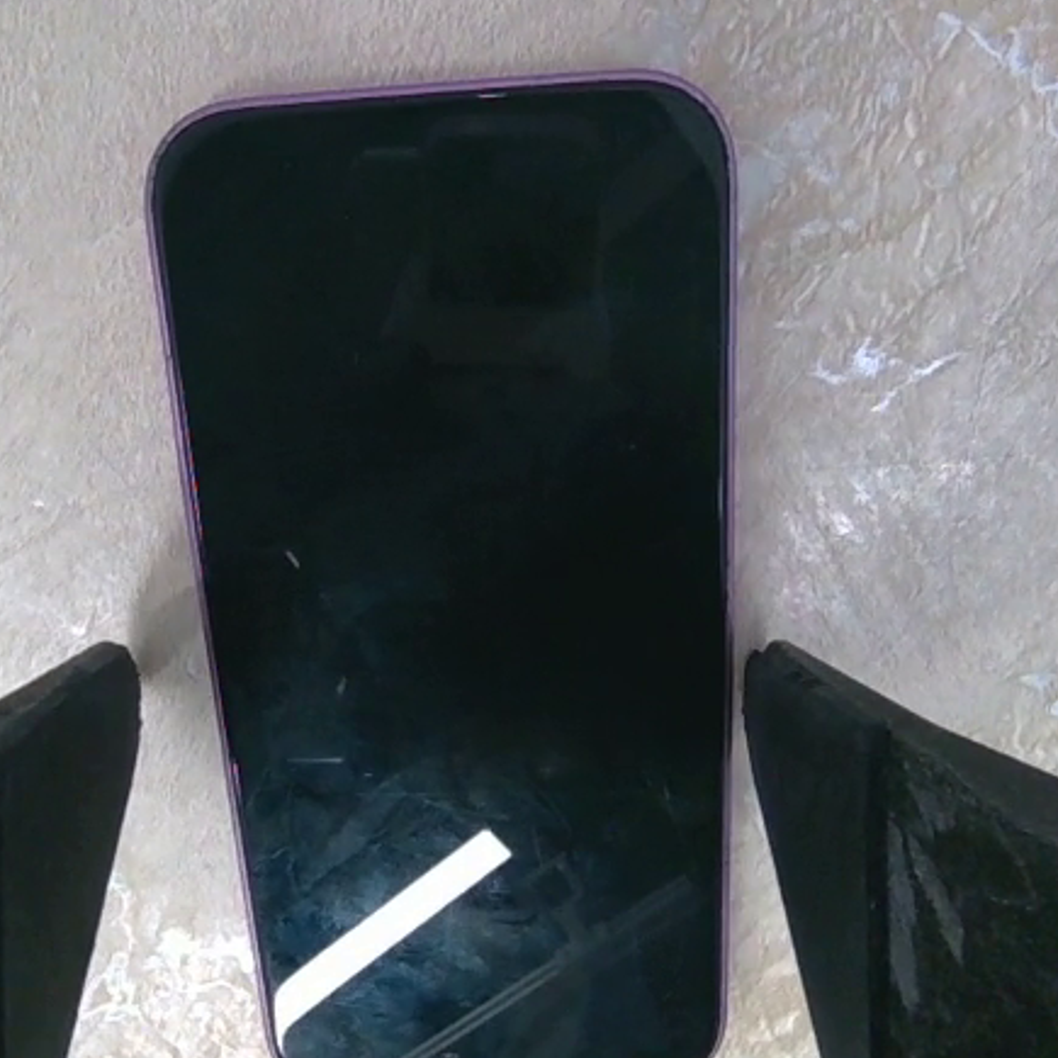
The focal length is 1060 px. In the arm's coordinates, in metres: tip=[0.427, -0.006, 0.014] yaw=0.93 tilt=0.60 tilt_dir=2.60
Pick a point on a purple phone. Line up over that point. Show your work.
Purple phone: at (443, 249)
Where the gripper would land: (441, 665)
Gap right in the picture ~ 0.001 m
Gap up in the picture ~ 0.057 m
Picture right, in the arm's axes = (cos(yaw), sin(yaw)) = (cos(0.93), sin(0.93)) = (0.598, 0.802)
Picture up, in the arm's axes = (-sin(yaw), cos(yaw)) = (-0.802, 0.598)
Move = gap right * picture right + gap up * picture up = 0.001 * (0.598, 0.802) + 0.057 * (-0.802, 0.598) = (-0.045, 0.035) m
New position = tip + move = (0.427, -0.006) + (-0.045, 0.035) = (0.382, 0.029) m
Distance to move = sqrt((-0.045)**2 + 0.035**2) = 0.057 m
Lined up already (within 0.02 m)? 0.057 >= 0.02, so no
